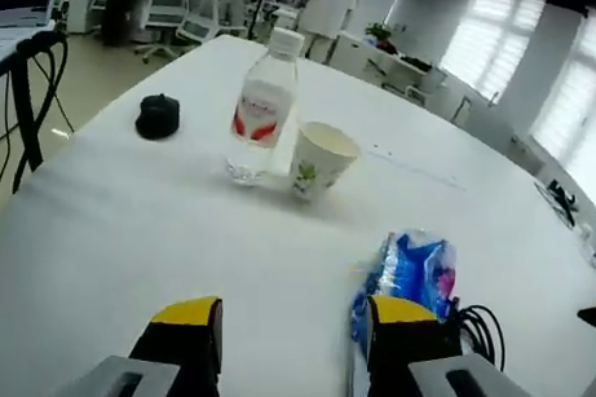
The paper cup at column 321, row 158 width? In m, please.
About 0.086 metres, judging by the image.
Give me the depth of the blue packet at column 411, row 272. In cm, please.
It's 24.3 centimetres away.
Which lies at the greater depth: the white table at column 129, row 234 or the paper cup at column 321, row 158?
The paper cup, I'd say.
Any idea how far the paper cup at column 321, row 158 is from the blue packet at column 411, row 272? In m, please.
Estimated: 0.152 metres.
